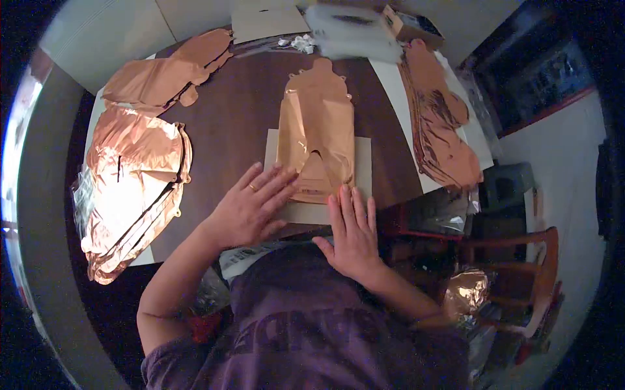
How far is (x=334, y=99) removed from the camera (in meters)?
0.349

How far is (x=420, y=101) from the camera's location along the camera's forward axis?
39.3cm

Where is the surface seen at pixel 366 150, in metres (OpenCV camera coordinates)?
(0.109, -0.071, 0.356)

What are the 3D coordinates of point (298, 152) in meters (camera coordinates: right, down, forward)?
(-0.015, -0.061, 0.334)

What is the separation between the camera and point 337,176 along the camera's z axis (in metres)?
0.341

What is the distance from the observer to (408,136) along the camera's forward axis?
0.377m

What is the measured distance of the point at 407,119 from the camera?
0.383 meters

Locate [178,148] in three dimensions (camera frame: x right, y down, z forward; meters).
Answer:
(-0.248, -0.077, 0.319)

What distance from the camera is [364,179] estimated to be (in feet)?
1.139

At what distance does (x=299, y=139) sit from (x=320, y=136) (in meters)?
0.038

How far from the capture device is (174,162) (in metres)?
0.313

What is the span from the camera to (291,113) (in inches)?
13.45

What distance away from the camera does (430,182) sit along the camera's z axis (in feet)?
1.220
